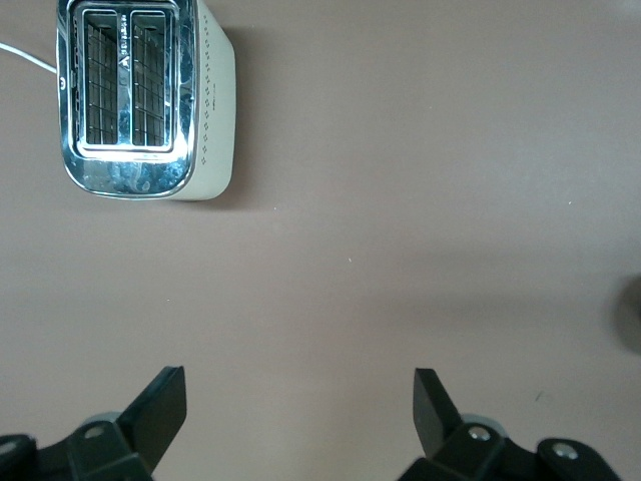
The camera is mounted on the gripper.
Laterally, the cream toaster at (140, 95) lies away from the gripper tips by twenty centimetres to the left.
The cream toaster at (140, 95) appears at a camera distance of forty-four centimetres.
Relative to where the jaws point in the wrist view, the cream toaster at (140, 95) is twenty-one centimetres up.
